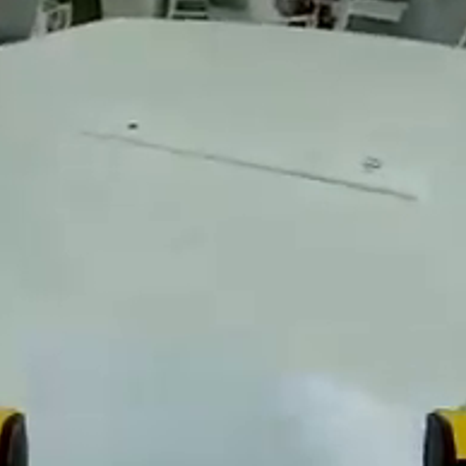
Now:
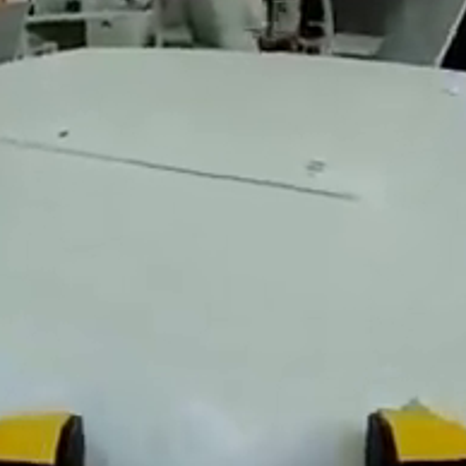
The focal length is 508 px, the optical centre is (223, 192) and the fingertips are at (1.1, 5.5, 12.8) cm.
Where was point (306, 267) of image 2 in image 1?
[363, 271]
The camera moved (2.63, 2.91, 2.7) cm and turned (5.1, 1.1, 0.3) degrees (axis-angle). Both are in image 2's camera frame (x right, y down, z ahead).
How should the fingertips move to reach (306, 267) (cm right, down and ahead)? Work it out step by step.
In image 1: (363, 271)
Lens distortion: small
Corrected for the turn = (363, 271) rotated by (-5.1, -1.1, -0.3) degrees = (356, 317)
Shift in x = 356 − 306 = 50 px
Pixels from centre = 356 − 223 = 133 px
Depth = (focal length × move right − pixels from centre × move ahead) / shift = (508 × 2.63 − 133 × 2.7) / 50 = (1336.04 − 359.1) / 50 = 976.94 / 50 = 19.5 cm
Right of the camera = (x − centre x) × depth / focal length = (306 − 223) × 19.5 / 508 = 3.2 cm
Down from the camera = (y − centre y) × depth / focal length = (267 − 192) × 19.5 / 508 = 2.9 cm
From the fingertips = (right, down, depth) − fingertips = (3.2, 2.9, 19.5) − (1.1, 5.5, 12.8) = (2.1, -2.6, 6.7) cm
If I closed now, would that point be between the fingertips? no
